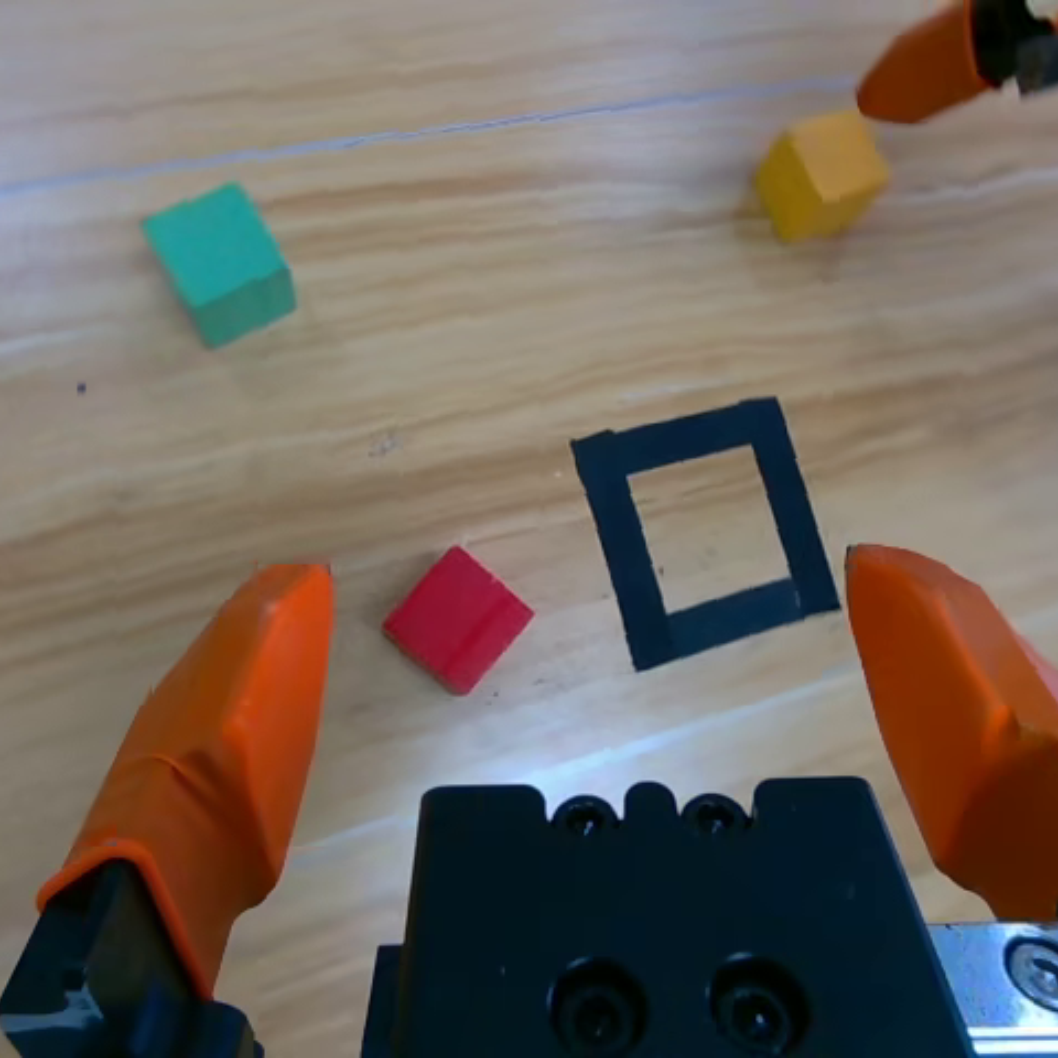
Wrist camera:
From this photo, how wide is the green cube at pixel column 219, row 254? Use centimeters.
4.1 centimeters
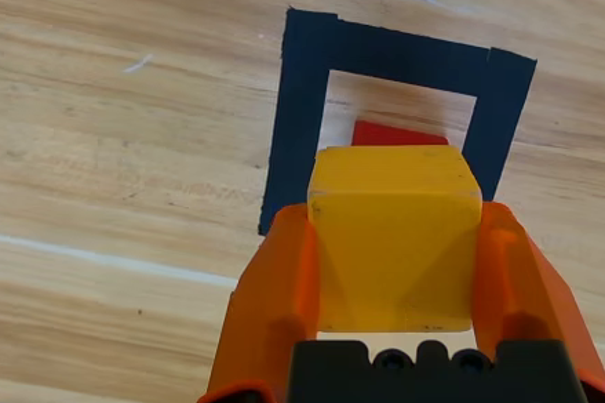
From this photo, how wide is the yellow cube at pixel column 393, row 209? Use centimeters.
3.8 centimeters
